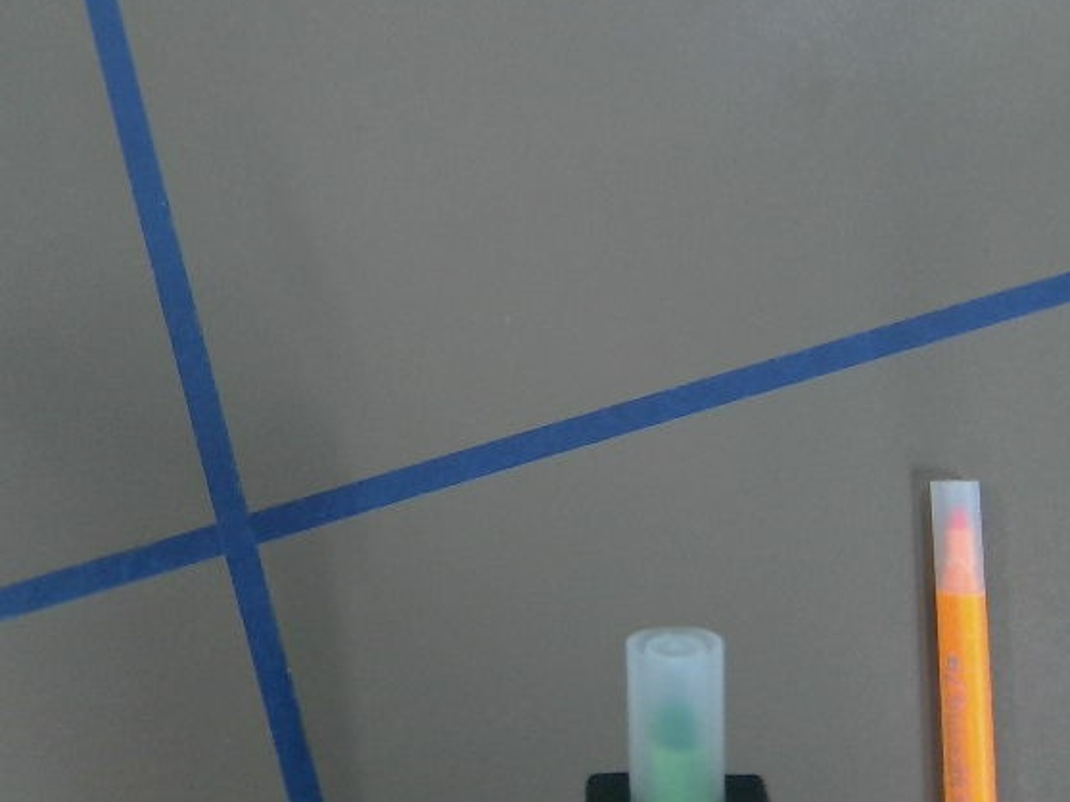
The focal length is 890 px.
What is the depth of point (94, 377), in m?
0.28
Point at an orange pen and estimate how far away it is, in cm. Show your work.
Location: (969, 764)
Endpoints: (939, 643), (989, 641)
Span in pixels = √((989 - 939)² + (643 - 641)²) = 50 px
Real span ≈ 1.6 cm
Distance = focal length · real span / span in pixels = 890 · 1.6 / 50 = 28.5 cm
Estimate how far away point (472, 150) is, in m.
0.30
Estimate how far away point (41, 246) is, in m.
0.29
